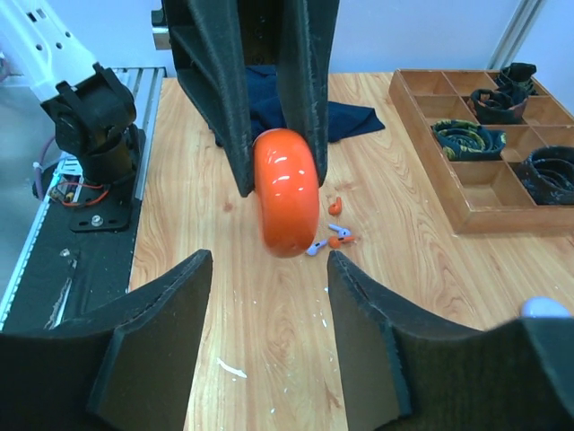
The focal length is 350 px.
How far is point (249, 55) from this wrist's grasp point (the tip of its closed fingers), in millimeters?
100

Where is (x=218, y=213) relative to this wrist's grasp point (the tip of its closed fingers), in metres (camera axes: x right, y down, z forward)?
(-0.081, -0.019, 0.316)

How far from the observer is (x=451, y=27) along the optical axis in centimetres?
70.5

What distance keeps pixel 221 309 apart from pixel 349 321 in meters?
0.30

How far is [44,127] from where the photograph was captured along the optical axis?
561 millimetres

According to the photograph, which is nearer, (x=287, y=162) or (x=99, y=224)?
(x=287, y=162)

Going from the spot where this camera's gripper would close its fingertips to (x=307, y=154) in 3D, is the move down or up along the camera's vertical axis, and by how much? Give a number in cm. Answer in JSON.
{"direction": "up", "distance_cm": 3.9}

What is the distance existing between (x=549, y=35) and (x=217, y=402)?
83.8cm

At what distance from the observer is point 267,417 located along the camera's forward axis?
31.4cm

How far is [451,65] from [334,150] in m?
0.42

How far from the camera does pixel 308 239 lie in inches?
4.80

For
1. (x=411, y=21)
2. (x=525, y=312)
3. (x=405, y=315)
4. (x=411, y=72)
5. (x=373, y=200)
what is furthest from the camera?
(x=411, y=21)

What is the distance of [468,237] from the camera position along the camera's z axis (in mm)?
459

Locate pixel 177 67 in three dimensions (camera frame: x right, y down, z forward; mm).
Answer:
(-51, -69, 164)

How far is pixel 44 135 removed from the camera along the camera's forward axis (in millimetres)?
549

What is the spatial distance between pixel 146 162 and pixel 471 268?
46.8 cm

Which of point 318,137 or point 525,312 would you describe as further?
point 525,312

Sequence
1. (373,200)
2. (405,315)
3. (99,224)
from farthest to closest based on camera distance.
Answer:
(373,200), (99,224), (405,315)

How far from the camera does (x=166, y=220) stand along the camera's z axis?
0.45 m

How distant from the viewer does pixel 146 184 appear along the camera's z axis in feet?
1.61

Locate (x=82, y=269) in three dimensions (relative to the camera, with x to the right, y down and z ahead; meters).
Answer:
(-0.233, 0.065, 0.398)

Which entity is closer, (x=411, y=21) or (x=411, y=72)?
(x=411, y=72)

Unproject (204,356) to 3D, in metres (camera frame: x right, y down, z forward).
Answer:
(-0.080, 0.143, 0.345)

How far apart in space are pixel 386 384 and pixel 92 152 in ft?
1.46

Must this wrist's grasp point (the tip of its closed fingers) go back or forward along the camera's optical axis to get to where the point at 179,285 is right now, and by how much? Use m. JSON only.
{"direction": "back", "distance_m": 0.046}

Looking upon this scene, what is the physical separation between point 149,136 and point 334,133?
0.30 meters

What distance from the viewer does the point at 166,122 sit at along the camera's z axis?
1.922ft
